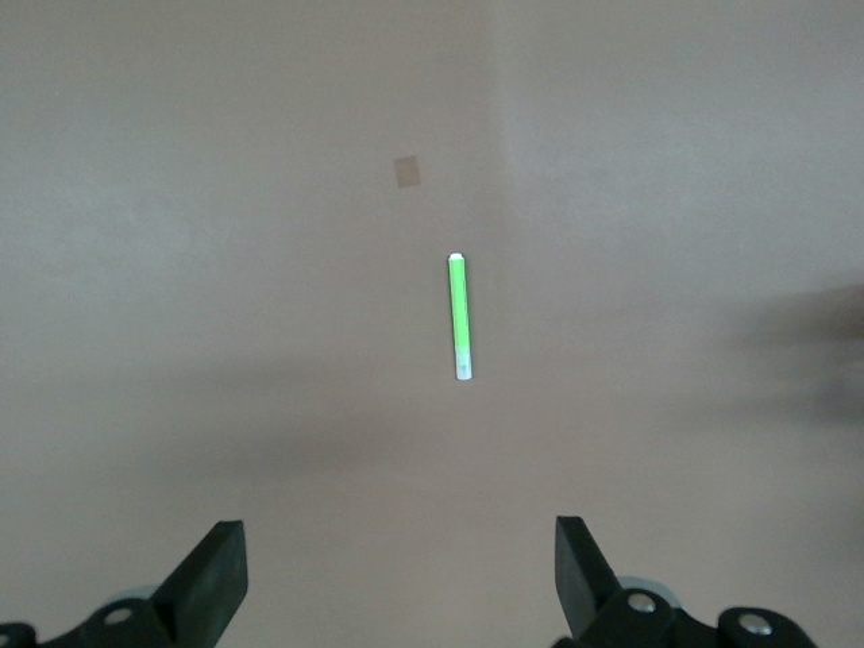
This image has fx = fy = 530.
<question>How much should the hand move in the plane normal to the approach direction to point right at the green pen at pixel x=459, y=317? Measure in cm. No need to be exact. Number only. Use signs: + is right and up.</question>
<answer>3, 4</answer>
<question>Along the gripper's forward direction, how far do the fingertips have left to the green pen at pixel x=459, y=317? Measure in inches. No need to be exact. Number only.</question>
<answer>15</answer>
